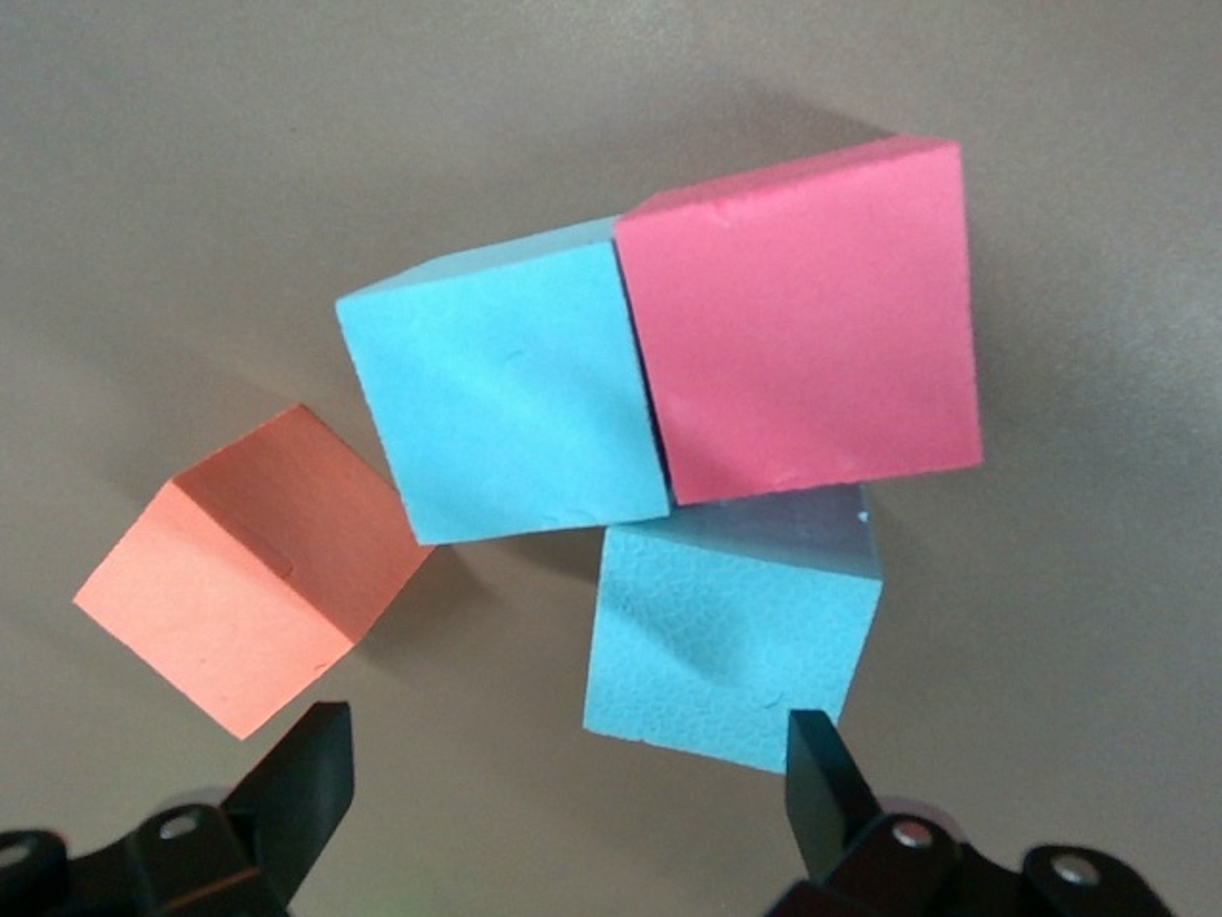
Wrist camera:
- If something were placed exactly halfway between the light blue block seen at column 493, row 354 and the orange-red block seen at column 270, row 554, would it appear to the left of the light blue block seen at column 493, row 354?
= yes
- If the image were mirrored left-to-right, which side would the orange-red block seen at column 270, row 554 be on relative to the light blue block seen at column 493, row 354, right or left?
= right
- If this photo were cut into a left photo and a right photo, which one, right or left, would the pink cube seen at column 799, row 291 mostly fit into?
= right
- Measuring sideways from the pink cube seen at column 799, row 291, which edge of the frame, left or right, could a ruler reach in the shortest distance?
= right
